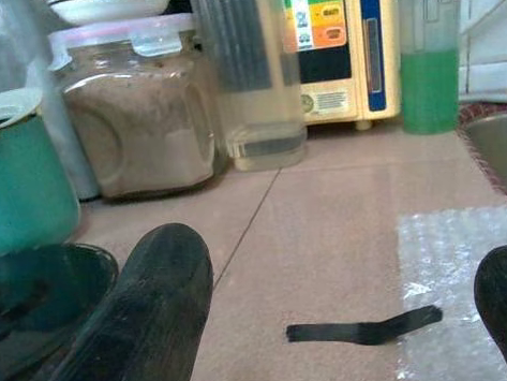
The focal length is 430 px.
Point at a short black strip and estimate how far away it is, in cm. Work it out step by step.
Pixel: (364, 331)
Opposite edges: (288, 341), (440, 320)
Size in pixels = √((440 − 288)² + (341 − 320)²) = 153 px
Physical size ≈ 7.5 cm
Distance from the camera = focal length × physical size / size in pixels = 430 × 7.5 / 153 = 21.1 cm
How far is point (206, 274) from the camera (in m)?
0.095
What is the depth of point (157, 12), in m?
0.365
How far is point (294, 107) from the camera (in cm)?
45.0
